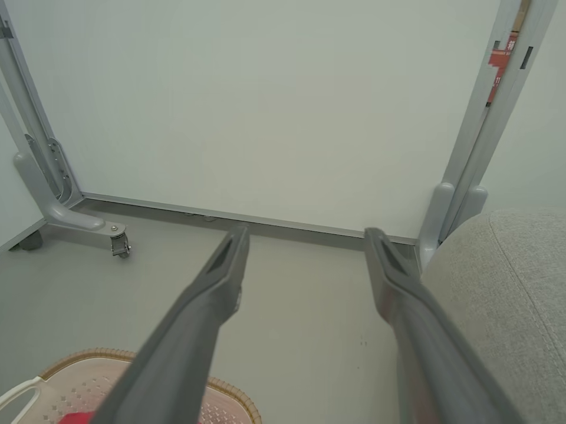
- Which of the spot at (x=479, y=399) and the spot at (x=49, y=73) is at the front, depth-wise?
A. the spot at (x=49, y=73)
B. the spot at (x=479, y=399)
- B
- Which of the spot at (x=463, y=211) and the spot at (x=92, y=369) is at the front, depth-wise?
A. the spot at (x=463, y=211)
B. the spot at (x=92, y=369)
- B
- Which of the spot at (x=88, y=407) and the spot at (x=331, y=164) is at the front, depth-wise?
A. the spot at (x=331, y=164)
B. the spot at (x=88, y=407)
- B
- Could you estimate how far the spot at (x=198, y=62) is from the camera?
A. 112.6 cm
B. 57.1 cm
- B
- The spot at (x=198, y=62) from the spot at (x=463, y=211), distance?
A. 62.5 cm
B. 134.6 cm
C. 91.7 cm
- A
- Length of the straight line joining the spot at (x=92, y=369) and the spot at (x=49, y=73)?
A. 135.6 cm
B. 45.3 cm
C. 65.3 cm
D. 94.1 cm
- C
